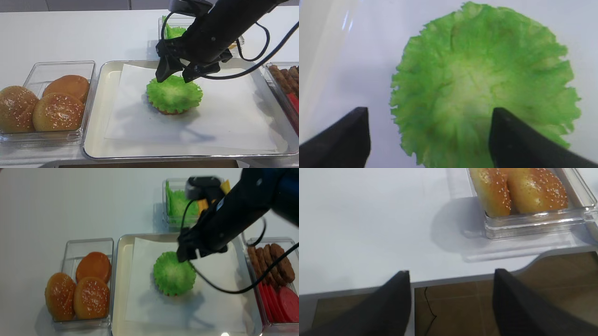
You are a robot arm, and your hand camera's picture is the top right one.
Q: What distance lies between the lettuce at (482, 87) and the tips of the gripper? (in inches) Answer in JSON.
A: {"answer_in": 2.2}
